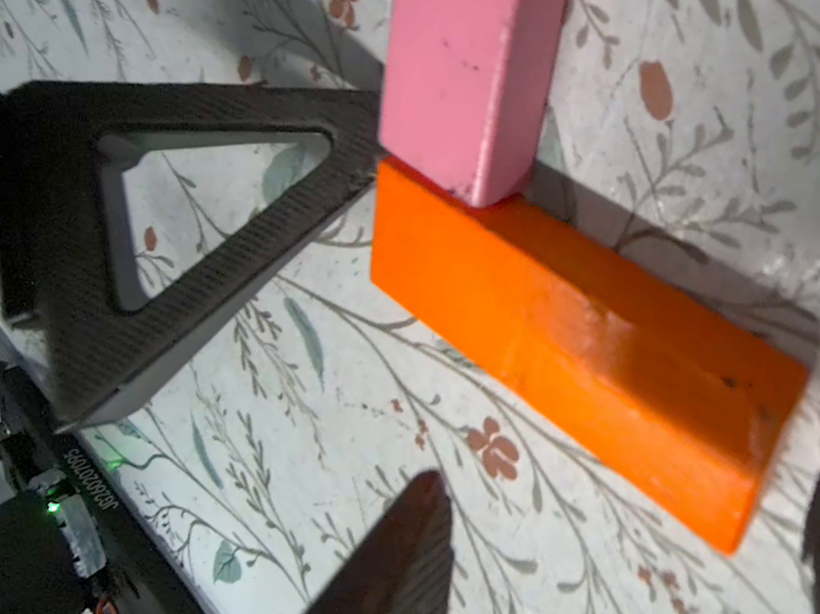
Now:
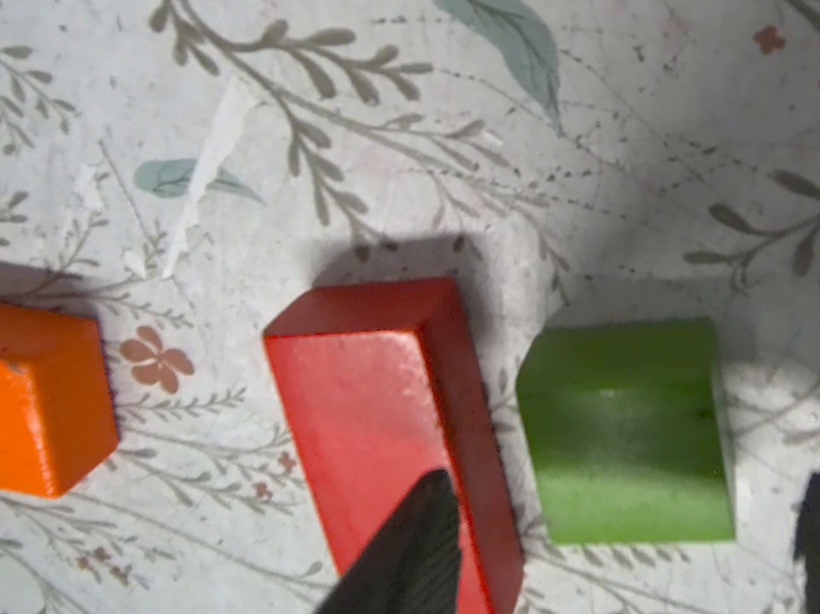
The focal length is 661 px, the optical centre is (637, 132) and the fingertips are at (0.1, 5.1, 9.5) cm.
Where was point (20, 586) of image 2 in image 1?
[563, 550]
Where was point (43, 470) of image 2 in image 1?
[730, 522]
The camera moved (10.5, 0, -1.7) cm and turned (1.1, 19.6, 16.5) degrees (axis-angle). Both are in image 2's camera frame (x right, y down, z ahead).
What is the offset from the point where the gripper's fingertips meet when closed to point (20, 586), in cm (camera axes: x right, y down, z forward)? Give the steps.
Same point in image 1: (563, 550)
Lens distortion: small
With the camera's turn undone = (563, 550) rotated by (-1.1, -19.6, -16.5) degrees = (458, 636)
Shift in x = 458 - 20 = 438 px
Pixels from centre = 458 - 637 = -179 px
Depth = (focal length × move right - pixels from centre × move ahead) / shift = (661 × 10.5 - (-179) × (-1.7)) / 438 = (6940.5 - 304.3) / 438 = 6636.2 / 438 = 15.2 cm
Right of the camera ≈ -14.2 cm
Down from the camera ≈ 9.8 cm
From the fingertips = (right, down, depth) - fingertips = (-14.2, 9.8, 15.2) - (0.1, 5.1, 9.5) = (-14.3, 4.7, 5.7) cm
If I closed now, would that point be between the fingertips? no
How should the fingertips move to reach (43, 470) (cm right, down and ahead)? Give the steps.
Same point in image 1: (730, 522)
Lens distortion: small
With the camera's turn undone = (730, 522) rotated by (-1.1, -19.6, -16.5) degrees = (614, 522)
Shift in x = 614 - 43 = 571 px
Pixels from centre = 614 - 637 = -23 px
Depth = (focal length × move right - pixels from centre × move ahead) / shift = (661 × 10.5 - (-23) × (-1.7)) / 571 = (6940.5 - 39.1) / 571 = 6901.4 / 571 = 12.1 cm
Right of the camera ≈ -10.9 cm
Down from the camera ≈ 5.8 cm
From the fingertips = (right, down, depth) - fingertips = (-10.9, 5.8, 12.1) - (0.1, 5.1, 9.5) = (-11.0, 0.7, 2.6) cm
If I closed now, would that point be between the fingertips? no
